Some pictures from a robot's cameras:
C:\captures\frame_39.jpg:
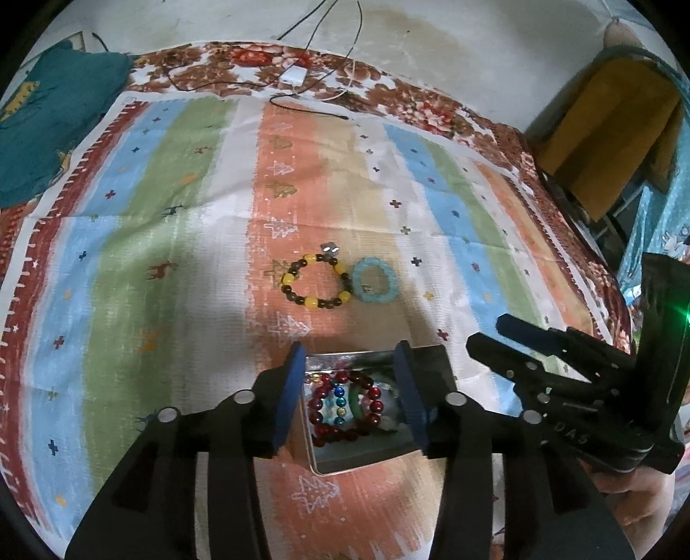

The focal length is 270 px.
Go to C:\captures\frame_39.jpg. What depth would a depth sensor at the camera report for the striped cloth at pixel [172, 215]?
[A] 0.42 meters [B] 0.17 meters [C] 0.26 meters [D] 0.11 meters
C
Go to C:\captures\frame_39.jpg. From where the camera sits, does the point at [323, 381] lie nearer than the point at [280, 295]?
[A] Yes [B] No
A
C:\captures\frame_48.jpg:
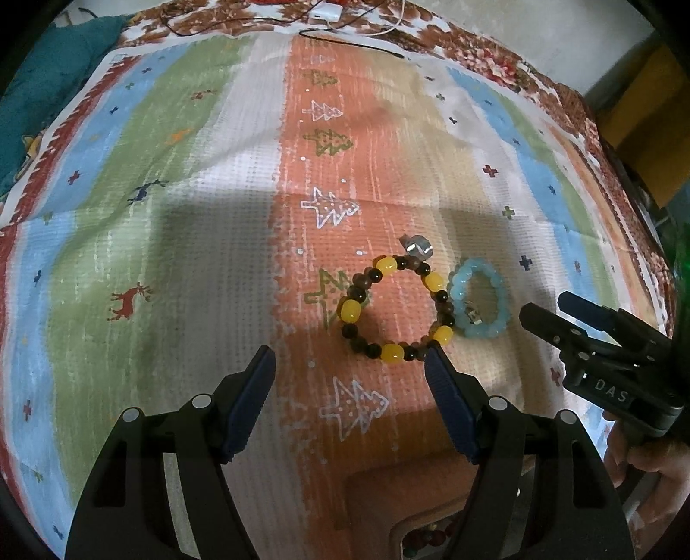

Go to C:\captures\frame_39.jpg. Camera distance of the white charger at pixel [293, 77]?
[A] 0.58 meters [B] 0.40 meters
A
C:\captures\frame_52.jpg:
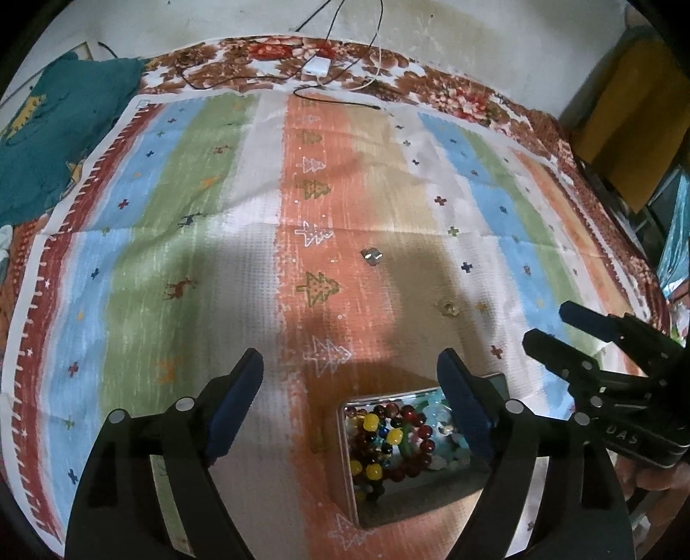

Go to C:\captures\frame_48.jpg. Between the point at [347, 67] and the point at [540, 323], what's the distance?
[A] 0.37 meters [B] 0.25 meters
A
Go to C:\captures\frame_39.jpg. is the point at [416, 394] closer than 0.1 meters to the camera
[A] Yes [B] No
A
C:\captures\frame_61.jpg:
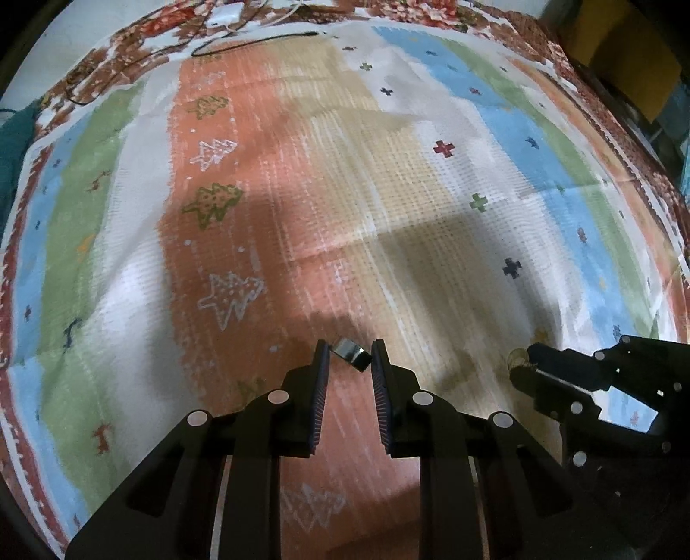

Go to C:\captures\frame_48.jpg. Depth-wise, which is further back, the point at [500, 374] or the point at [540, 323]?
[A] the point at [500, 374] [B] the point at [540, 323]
A
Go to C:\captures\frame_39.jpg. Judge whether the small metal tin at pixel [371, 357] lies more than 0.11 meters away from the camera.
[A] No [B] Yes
B
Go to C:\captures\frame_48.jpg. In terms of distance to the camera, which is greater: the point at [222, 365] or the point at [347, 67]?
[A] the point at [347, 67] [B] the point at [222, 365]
A
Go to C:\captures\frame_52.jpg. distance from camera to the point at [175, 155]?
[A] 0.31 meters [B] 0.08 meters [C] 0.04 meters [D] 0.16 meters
A
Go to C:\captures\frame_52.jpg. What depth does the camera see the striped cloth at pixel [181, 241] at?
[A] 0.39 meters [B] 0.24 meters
B
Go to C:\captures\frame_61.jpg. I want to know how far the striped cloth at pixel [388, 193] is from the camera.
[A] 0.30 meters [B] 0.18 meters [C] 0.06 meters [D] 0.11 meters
B
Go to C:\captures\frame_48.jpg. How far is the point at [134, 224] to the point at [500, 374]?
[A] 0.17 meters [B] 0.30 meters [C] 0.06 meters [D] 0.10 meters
B
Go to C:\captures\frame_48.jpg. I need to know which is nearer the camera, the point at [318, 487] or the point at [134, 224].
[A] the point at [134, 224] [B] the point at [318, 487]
B
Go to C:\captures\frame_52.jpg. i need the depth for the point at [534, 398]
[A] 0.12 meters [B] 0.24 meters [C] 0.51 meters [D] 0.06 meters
B
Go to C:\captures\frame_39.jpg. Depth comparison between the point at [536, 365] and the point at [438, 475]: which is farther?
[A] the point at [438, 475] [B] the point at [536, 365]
A
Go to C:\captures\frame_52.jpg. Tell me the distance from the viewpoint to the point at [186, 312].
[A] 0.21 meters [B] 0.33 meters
A
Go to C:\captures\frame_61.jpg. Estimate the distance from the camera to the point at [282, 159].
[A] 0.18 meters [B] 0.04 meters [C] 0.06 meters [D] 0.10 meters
A
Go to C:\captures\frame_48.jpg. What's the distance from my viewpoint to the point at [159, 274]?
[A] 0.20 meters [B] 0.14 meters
B
